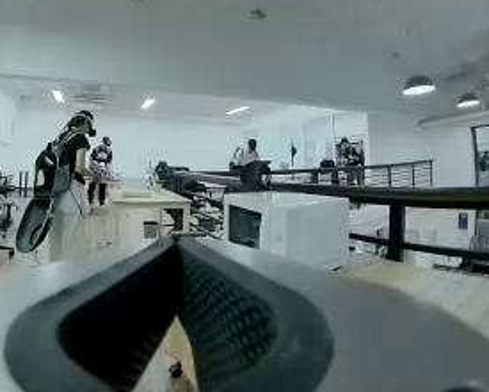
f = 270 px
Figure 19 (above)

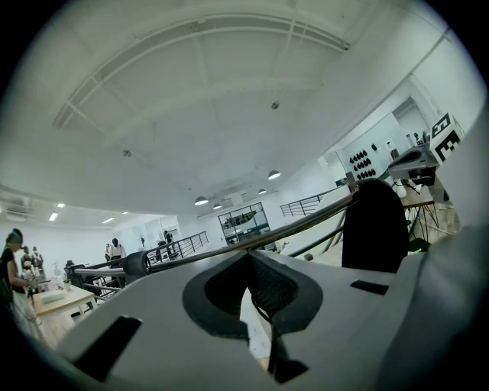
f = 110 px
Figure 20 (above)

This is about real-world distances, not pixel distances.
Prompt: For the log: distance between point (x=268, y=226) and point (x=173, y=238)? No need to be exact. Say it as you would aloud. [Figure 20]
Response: Five hundred forty-eight centimetres.

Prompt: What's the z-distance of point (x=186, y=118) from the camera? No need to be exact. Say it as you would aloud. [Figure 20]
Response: Two hundred six centimetres.

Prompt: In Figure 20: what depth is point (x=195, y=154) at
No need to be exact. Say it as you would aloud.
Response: Three hundred seventeen centimetres.

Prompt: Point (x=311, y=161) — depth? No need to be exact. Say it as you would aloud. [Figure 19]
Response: Five hundred fifty-one centimetres.

